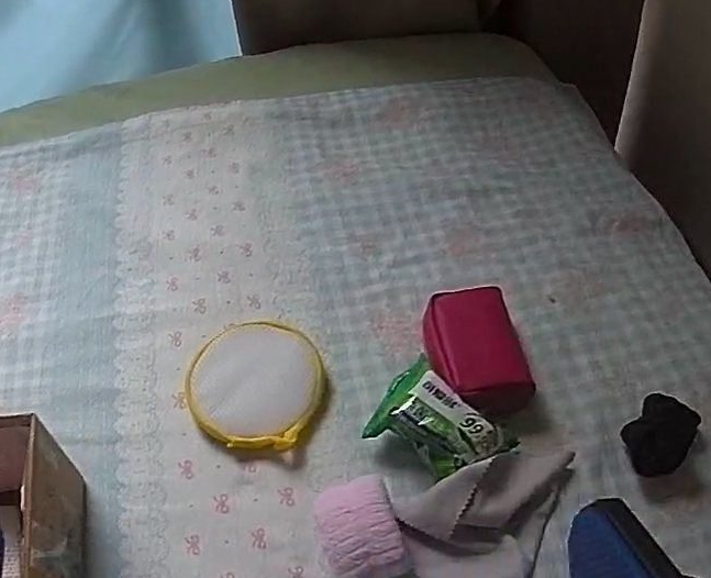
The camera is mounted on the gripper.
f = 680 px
Query: distance from camera to the spot at pixel <559, 114>? Report lengths in cm.
Result: 74.8
Query: Tell me how far it is between the spot at pixel <486, 417> and the spot at pixel <575, 449>. Report lengths in cm.
Result: 7.5
Query: What's the distance to the spot at pixel <575, 449> from the camera position? Report lengths in cm.
Result: 48.5
